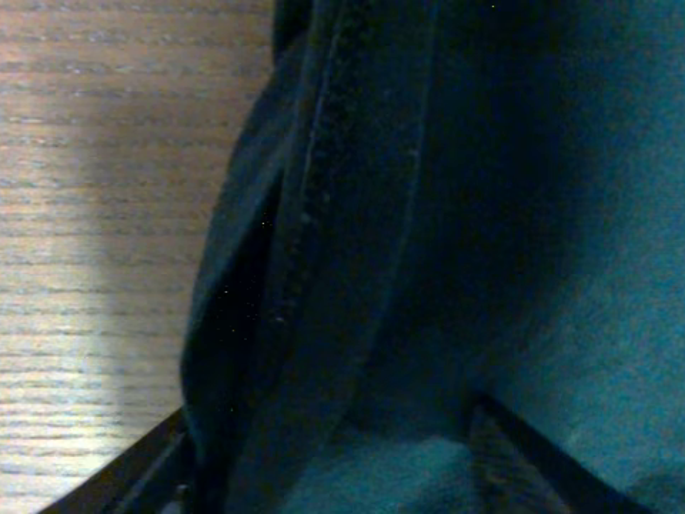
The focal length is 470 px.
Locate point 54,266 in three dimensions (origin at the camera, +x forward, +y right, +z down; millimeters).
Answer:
(87, -55, 2)

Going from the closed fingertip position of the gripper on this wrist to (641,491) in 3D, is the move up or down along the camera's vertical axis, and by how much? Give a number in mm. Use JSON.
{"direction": "down", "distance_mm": 19}

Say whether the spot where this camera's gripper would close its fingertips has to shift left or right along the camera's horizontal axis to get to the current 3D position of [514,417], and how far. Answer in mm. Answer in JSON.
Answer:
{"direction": "right", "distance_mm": 33}

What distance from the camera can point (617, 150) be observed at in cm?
8.3

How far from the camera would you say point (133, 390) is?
9.4cm

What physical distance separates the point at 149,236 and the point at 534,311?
0.246 ft

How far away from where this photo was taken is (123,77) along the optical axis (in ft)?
0.259

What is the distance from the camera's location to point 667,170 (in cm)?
8.4

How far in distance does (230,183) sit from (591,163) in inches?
2.54

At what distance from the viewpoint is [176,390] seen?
0.311ft

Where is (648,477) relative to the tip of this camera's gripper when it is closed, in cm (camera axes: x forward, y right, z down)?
(0.9, 7.1, 1.5)

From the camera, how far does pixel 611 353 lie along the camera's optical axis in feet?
0.308

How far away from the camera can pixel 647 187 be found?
8.5 centimetres

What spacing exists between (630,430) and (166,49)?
119 mm

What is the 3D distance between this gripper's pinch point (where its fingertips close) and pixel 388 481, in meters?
0.020

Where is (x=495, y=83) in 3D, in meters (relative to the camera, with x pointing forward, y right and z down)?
(0.079, 0.026, -0.029)

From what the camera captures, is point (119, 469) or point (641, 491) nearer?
point (119, 469)

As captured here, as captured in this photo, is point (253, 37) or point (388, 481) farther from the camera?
point (388, 481)

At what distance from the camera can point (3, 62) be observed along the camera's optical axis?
77 millimetres

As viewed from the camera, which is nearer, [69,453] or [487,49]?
[487,49]

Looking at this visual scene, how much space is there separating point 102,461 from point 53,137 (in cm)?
6.8

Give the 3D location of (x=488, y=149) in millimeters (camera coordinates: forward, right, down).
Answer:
(82, 26, -19)

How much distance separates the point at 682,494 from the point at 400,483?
2.58 inches

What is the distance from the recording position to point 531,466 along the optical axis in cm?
6.7
